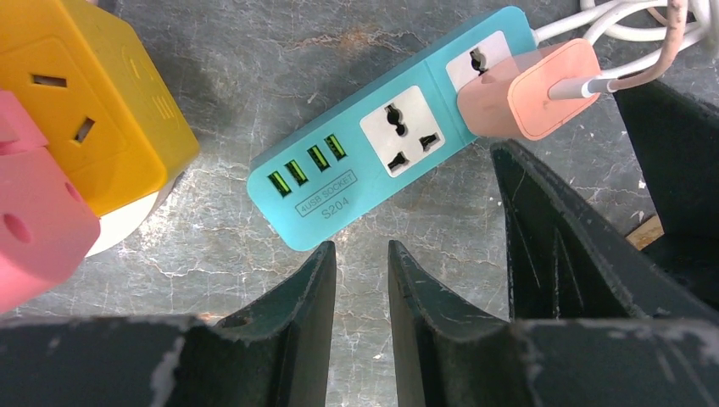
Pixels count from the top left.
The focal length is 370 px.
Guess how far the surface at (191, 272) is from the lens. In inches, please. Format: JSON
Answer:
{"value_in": 8.0}
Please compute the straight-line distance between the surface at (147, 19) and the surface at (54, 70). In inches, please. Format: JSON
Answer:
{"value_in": 3.6}
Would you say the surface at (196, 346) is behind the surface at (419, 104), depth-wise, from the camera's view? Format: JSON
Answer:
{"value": false}
